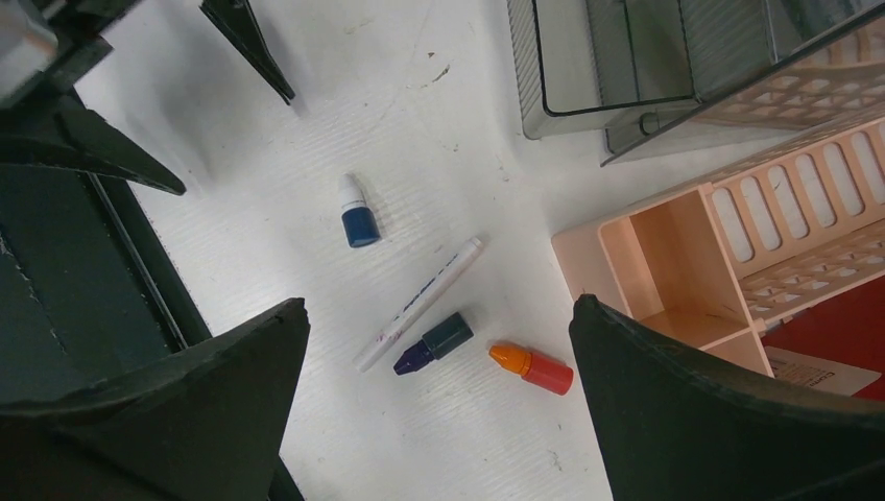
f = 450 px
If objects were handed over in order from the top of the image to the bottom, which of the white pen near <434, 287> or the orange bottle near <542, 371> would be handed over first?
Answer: the white pen
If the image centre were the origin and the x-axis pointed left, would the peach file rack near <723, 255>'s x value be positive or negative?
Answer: negative
